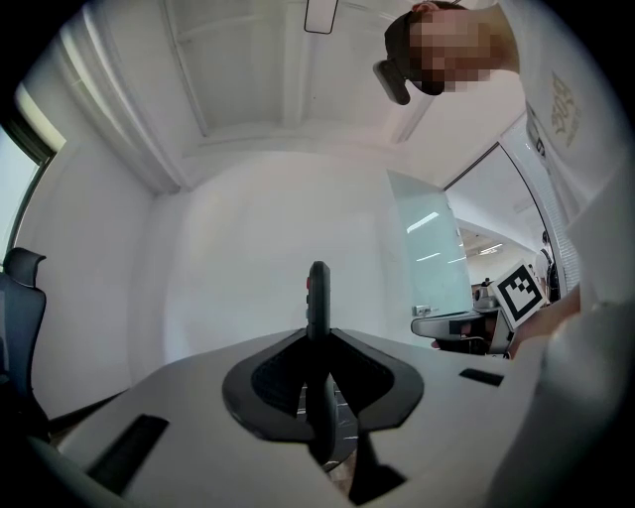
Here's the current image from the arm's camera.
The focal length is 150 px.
[request] Which of the surface at (x=435, y=147) and the surface at (x=412, y=273) is the camera farther from?
[reply] The surface at (x=435, y=147)
[request] Would you say the surface at (x=217, y=262) lies more than 80in from where the camera is?
[reply] Nope
[request] What's the camera's distance to the surface at (x=235, y=163) (inches)?
[reply] 48.1in
[request] what is distance of the surface at (x=356, y=268) to the camera
(in inches)
[reply] 42.4in
[request] Tell me whether the surface at (x=285, y=271) is closer to the camera than the surface at (x=349, y=139).
[reply] Yep
[request] Report the point-to-point distance between the surface at (x=349, y=139) and the surface at (x=235, y=163). (in inches)
[reply] 57.9in
